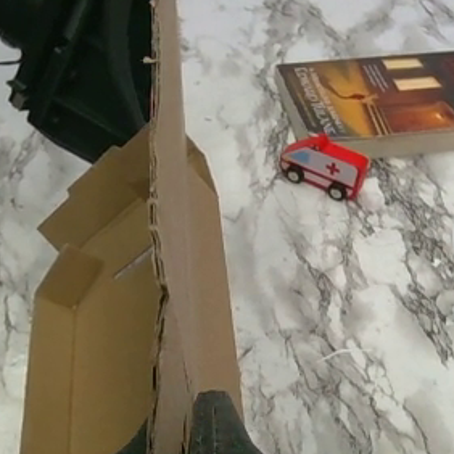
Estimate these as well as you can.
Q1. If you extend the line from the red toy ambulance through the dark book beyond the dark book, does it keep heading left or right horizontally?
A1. right

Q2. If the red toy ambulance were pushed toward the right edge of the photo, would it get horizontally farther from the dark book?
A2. no

